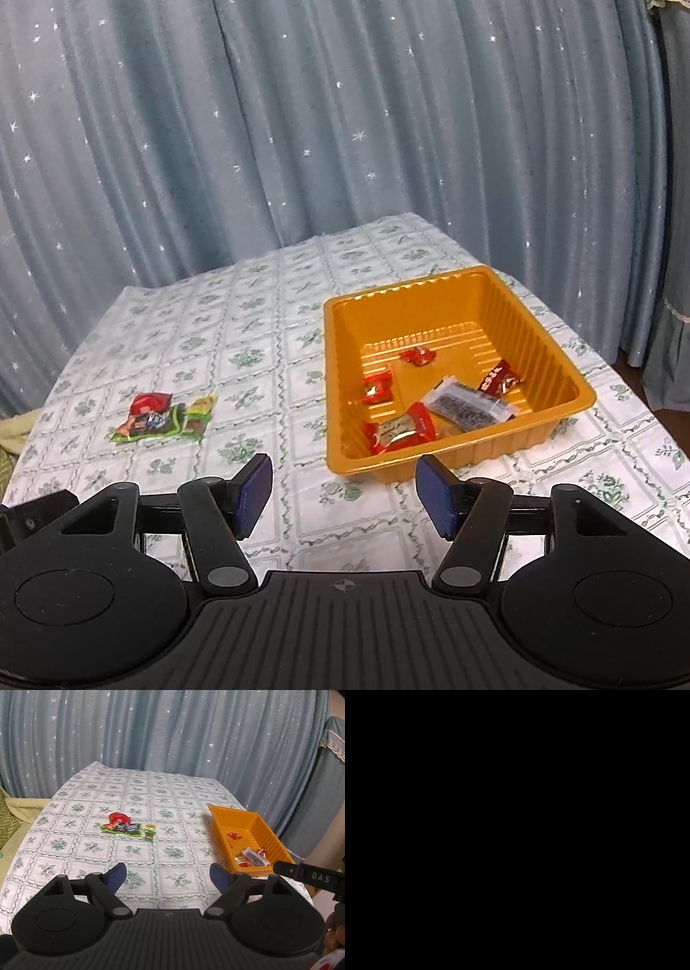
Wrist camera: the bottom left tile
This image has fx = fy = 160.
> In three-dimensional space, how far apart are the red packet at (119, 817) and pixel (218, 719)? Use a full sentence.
The distance separating the red packet at (119, 817) and pixel (218, 719) is roughly 31.5in.
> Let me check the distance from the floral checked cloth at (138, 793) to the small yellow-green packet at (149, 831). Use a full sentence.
The distance from the floral checked cloth at (138, 793) to the small yellow-green packet at (149, 831) is 9.7in.
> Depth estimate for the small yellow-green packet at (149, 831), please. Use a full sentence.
The z-distance from the camera to the small yellow-green packet at (149, 831) is 17.1in.
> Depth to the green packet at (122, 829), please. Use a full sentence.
The green packet at (122, 829) lies at roughly 16.5in from the camera.
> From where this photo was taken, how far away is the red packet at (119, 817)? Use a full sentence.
Seen from the camera, the red packet at (119, 817) lies at a depth of 17.8in.
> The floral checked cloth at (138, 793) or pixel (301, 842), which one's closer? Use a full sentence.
Weighing pixel (301, 842) against the floral checked cloth at (138, 793) for camera distance, the nearer is the floral checked cloth at (138, 793).
